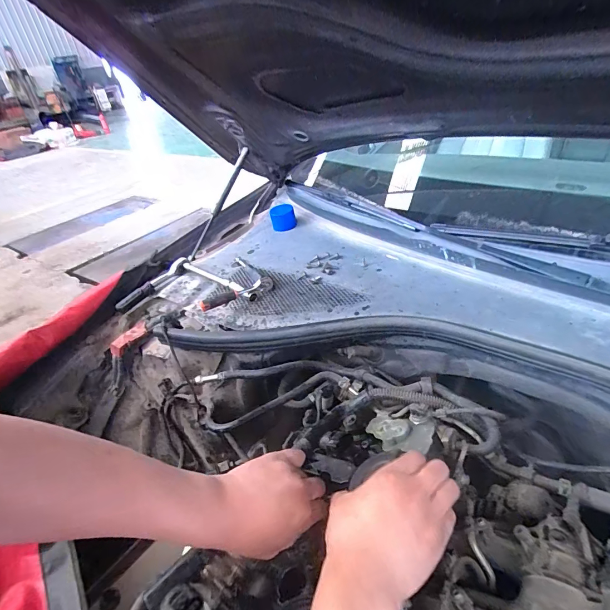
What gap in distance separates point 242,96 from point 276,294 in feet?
1.348

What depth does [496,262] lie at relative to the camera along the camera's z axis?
2.174 ft

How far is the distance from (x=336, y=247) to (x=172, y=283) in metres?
0.376

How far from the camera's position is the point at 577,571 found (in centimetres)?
37.3

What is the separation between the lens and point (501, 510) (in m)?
0.490

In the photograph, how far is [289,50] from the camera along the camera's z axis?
580 millimetres

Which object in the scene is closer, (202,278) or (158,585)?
(158,585)

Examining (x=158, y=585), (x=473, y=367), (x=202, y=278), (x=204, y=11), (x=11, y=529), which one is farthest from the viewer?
(x=202, y=278)

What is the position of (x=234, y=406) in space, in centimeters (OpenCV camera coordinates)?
(-13.4, 19.2, 69.8)

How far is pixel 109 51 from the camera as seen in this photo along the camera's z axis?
68.1 centimetres

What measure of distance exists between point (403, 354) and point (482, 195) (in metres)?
0.386

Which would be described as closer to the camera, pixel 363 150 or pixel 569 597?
pixel 569 597

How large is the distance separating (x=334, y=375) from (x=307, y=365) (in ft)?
0.170

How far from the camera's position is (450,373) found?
650 mm

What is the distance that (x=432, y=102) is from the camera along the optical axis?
614 millimetres

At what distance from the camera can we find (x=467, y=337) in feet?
1.806

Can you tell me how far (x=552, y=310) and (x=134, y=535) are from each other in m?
0.633

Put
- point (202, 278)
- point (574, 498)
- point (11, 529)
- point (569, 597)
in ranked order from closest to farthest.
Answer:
point (11, 529) < point (569, 597) < point (574, 498) < point (202, 278)

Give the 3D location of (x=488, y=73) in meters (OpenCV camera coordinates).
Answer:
(0.240, -0.302, 0.480)

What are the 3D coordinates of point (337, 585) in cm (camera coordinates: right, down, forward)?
(2.5, 22.3, 29.1)

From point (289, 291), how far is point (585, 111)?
0.548m

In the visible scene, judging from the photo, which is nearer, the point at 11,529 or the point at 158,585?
the point at 11,529

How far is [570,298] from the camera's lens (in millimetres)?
583
